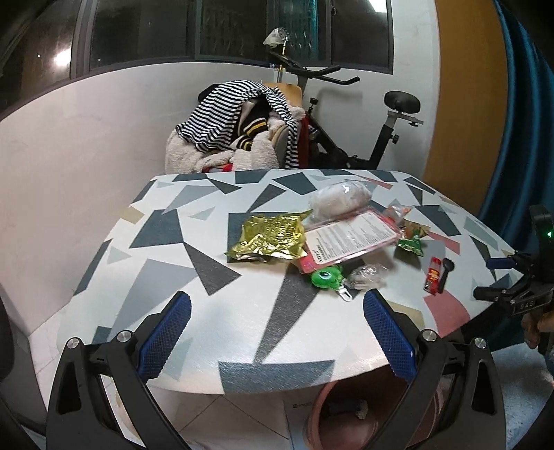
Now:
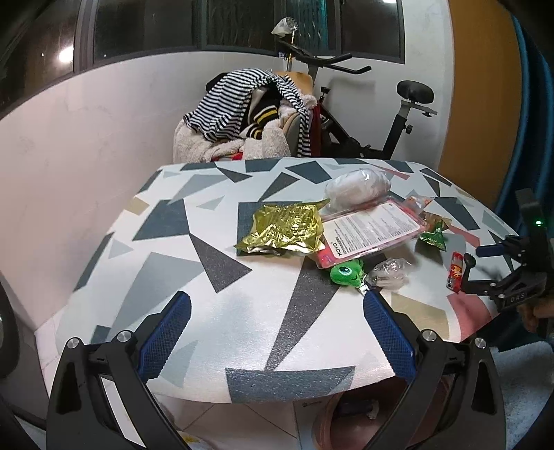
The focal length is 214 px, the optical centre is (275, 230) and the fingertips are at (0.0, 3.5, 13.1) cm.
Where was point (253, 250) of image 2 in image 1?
[242, 257]
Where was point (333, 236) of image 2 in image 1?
[315, 244]
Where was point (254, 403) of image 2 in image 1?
[244, 395]
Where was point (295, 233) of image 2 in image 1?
[280, 242]
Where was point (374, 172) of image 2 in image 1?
[355, 185]
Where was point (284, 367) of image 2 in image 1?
[270, 360]
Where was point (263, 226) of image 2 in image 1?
[251, 235]
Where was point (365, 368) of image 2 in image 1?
[344, 362]
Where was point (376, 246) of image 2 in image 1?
[354, 253]
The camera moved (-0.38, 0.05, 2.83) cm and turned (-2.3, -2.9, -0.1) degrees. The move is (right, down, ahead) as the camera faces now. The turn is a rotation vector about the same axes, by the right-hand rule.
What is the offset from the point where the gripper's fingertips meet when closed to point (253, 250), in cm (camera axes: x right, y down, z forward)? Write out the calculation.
Match in image 1: (242, 257)
Lens distortion: small
With the camera's turn undone = (242, 257) rotated by (2.3, 2.9, 0.1) degrees = (253, 248)
Shift in y = 248 − 250 = -2 px, too small to triangulate
Depth ≈ 27.2 cm
Right of the camera = (x − centre x) × depth / focal length = (253 − 275) × 27.2 / 214 = -2.8 cm
Down from the camera = (y − centre y) × depth / focal length = (250 − 230) × 27.2 / 214 = 2.5 cm
From the fingertips = (right, down, depth) − fingertips = (-2.8, 2.5, 27.2) − (0.0, 3.5, 13.1) = (-2.8, -1.0, 14.1) cm
If I closed now, would that point be between the fingertips? no
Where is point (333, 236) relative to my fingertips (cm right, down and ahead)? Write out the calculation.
Match in image 1: (315, 244)
Lens distortion: small
With the camera's turn undone = (315, 244) rotated by (2.3, 2.9, 0.1) degrees = (326, 236)
Shift in x = 326 − 333 = -7 px, too small to triangulate
Depth ≈ 27.5 cm
Right of the camera ≈ 7.7 cm
Down from the camera ≈ 0.8 cm
From the fingertips = (right, down, depth) − fingertips = (7.7, 0.8, 27.5) − (0.0, 3.5, 13.1) = (7.7, -2.7, 14.4) cm
If I closed now, would that point be between the fingertips? no
